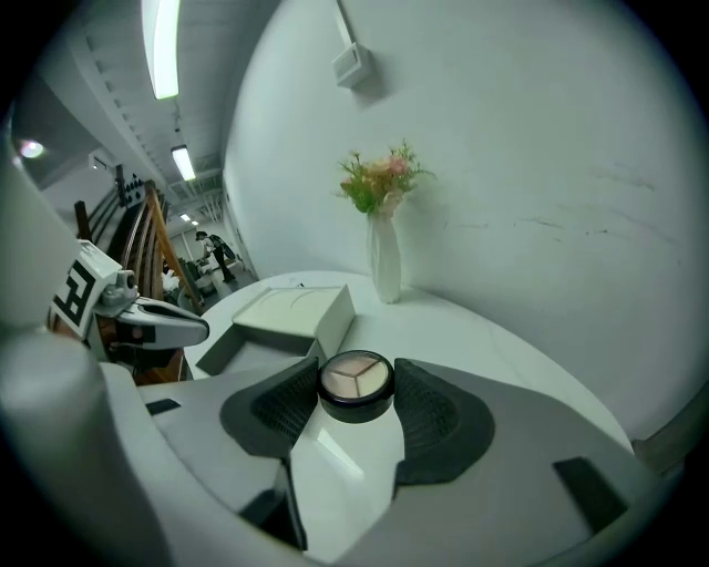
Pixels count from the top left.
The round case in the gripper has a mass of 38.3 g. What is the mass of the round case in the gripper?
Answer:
The round case has a mass of 38.3 g.
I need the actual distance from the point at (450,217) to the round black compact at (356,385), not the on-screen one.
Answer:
Approx. 33.4 centimeters.
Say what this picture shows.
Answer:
A gripper holds a small round cosmetic case above a white table with an open box and a vase of flowers.
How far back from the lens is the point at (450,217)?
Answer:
Approx. 29.5 centimeters.
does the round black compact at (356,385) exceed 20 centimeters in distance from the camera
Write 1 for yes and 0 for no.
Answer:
0
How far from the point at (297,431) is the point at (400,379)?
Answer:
Approx. 6.5 centimeters.
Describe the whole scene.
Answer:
A gripper with dark pads holds a small round black case with three pale sections over a white table. An open white box and a white vase of flowers stand on the table beside a plain pale wall. On the left are another robotic-looking device with a black and white marker, some wooden framework and a person in the background.
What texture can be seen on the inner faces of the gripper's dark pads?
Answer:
They have a fine, bumpy, grid-like texture.
